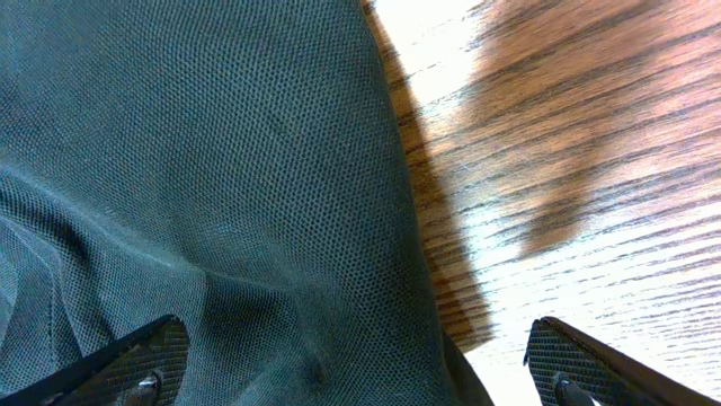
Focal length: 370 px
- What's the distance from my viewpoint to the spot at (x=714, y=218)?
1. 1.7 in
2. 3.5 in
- 2.
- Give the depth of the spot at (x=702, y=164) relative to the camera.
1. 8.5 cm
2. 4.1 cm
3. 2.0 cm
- 1.
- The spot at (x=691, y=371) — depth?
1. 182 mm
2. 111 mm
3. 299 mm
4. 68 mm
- 2.
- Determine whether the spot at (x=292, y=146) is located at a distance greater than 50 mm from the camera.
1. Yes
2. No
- 1.
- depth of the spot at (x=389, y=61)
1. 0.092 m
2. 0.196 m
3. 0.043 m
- 1.
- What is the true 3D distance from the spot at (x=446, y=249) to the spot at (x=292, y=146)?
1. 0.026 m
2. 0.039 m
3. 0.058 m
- 3.
